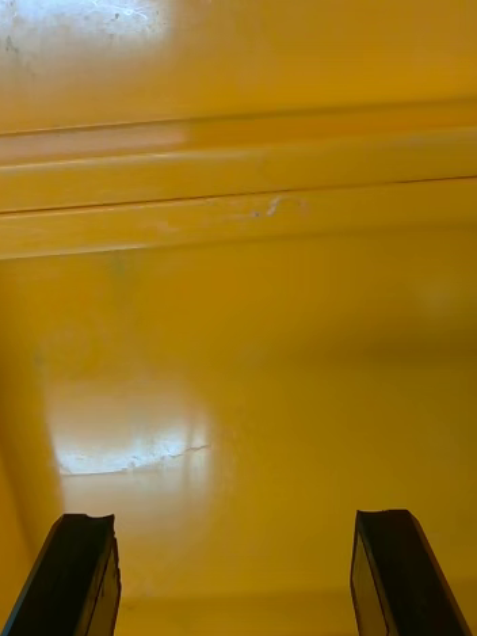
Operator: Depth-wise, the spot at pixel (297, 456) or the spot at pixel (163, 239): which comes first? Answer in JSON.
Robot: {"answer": "spot at pixel (163, 239)"}
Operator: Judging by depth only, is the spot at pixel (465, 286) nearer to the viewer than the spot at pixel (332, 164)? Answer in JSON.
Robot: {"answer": false}
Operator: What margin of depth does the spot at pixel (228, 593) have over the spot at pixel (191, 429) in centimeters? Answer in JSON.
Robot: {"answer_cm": 4.6}
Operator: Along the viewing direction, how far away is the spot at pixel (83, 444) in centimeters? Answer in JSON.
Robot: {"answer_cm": 27.7}
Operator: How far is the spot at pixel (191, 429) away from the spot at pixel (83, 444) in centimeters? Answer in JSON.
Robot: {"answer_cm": 5.7}
